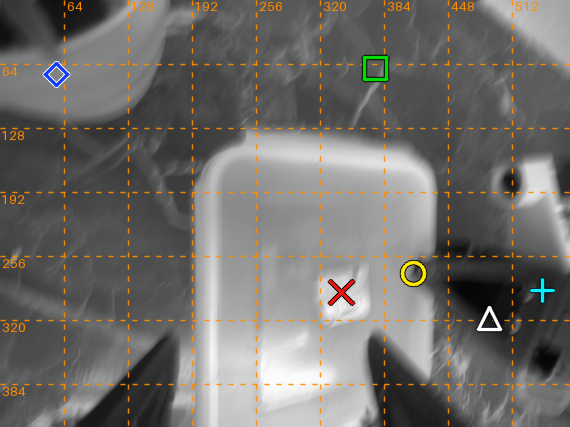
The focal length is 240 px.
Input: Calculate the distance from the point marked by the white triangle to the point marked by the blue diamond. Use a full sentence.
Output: Between the point marked by the white triangle and the point marked by the blue diamond, the distance is 10.5 inches.
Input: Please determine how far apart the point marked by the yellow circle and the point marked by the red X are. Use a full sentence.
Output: The distance of the point marked by the yellow circle from the point marked by the red X is about 2.1 inches.
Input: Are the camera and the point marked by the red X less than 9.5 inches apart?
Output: yep
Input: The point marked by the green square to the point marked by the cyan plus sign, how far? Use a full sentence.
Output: Measured in 3D, the distance from the point marked by the green square to the point marked by the cyan plus sign is 9.1 inches.
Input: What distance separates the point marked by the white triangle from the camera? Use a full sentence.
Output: In camera coordinates, the point marked by the white triangle has a depth of 6.9 inches.
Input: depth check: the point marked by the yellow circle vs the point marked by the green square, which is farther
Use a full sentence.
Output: Given the point marked by the yellow circle and the point marked by the green square, the farther one from the lens is the point marked by the green square.
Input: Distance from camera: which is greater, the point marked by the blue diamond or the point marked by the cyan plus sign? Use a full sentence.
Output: As for the point marked by the blue diamond and the point marked by the cyan plus sign, the farther away is the point marked by the cyan plus sign.
